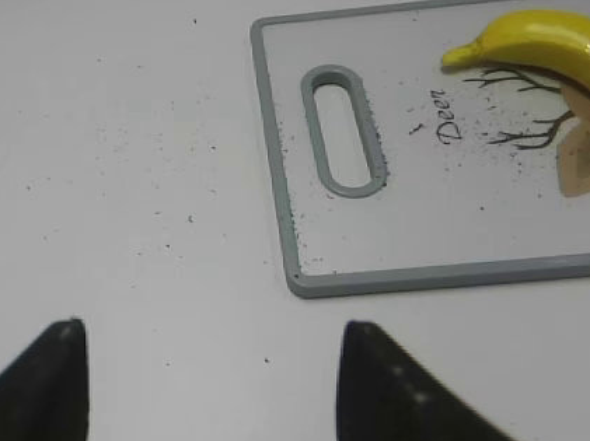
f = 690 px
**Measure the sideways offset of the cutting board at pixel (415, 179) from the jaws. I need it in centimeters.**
Measured sideways from the fingers, the position of the cutting board is 12.1cm to the right.

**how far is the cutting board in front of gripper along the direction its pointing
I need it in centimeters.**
The forward offset of the cutting board from the gripper's fingertips along the approach axis is 27.8cm.

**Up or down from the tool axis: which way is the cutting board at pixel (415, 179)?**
For pointing at the cutting board at pixel (415, 179), the required vertical shift in the tool frame is down.

